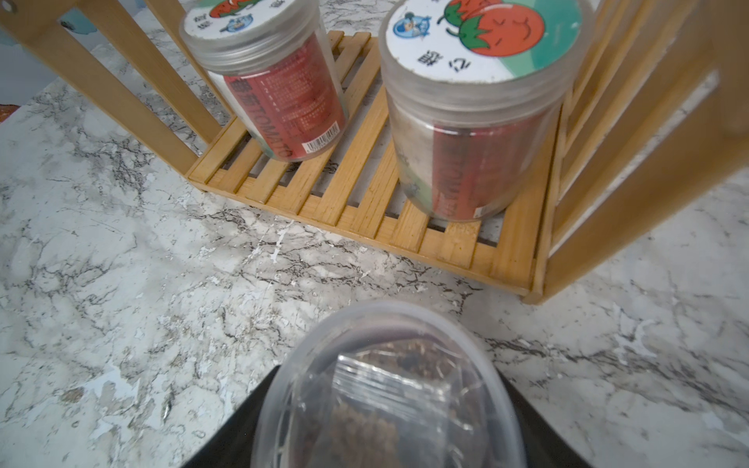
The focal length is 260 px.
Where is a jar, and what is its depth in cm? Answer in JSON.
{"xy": [258, 43], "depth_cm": 14.1}
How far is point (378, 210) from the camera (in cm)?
18.1
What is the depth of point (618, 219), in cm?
8.5
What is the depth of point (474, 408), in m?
0.07
